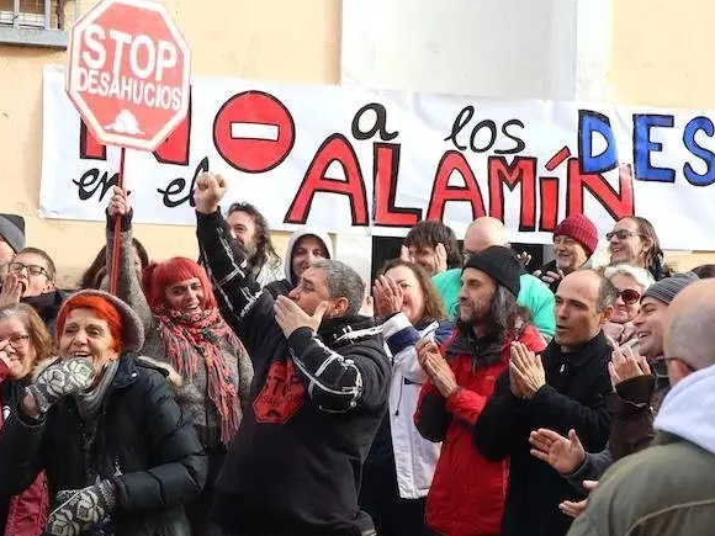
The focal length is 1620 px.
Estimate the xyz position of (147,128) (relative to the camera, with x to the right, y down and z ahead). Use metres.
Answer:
(-0.97, -0.65, 7.55)

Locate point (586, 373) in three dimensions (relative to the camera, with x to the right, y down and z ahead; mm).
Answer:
(822, 381, 5812)

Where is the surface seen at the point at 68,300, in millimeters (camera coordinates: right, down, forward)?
(-1006, 112, 5674)

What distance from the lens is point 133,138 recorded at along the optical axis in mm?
7488

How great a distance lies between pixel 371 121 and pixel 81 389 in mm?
5005

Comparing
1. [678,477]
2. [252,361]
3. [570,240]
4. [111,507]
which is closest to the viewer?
[678,477]

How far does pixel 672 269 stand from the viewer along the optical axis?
8551mm

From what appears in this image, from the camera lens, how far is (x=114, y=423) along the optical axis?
17.9ft

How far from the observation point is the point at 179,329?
22.0 ft

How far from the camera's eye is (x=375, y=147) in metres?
10.1

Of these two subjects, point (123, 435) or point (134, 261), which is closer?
point (123, 435)

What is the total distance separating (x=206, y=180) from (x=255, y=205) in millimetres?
3416

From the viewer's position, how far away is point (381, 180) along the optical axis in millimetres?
10055

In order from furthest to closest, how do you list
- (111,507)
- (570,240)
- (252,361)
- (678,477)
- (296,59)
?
(296,59), (570,240), (252,361), (111,507), (678,477)

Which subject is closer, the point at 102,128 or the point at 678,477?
the point at 678,477

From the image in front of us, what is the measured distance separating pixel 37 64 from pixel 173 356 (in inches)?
147

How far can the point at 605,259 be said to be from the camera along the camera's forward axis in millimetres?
10437

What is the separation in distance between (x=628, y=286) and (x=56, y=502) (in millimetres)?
2655

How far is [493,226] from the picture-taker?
332 inches

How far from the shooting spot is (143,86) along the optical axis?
7.58 meters

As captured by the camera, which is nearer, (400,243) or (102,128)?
(102,128)

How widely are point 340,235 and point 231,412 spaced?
3.58 meters

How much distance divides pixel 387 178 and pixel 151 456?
15.7 ft
